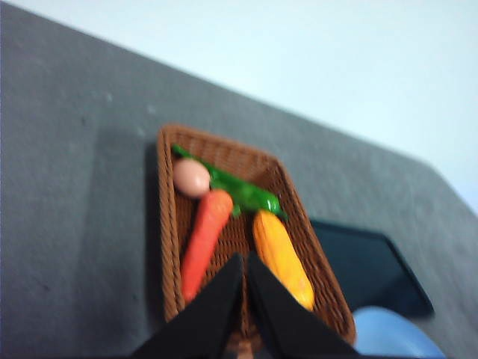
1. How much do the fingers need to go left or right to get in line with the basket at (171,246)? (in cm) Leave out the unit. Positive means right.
-6.6
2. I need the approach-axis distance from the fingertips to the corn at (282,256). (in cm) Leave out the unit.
21.4
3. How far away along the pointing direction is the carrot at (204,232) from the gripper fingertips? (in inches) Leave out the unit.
8.3
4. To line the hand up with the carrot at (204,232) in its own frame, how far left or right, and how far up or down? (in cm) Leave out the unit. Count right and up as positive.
(-4.4, -10.7)
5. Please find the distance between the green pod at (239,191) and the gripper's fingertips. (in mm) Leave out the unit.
311
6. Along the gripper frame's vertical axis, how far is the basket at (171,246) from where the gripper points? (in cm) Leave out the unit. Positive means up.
-8.9
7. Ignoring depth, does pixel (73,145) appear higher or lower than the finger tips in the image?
higher
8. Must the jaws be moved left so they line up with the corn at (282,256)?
nope
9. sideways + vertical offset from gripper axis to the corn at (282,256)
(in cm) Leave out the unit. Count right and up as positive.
(4.1, -13.8)
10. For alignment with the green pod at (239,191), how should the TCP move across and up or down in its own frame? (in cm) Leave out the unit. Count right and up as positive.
(-0.8, -9.4)
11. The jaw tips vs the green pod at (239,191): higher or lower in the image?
lower
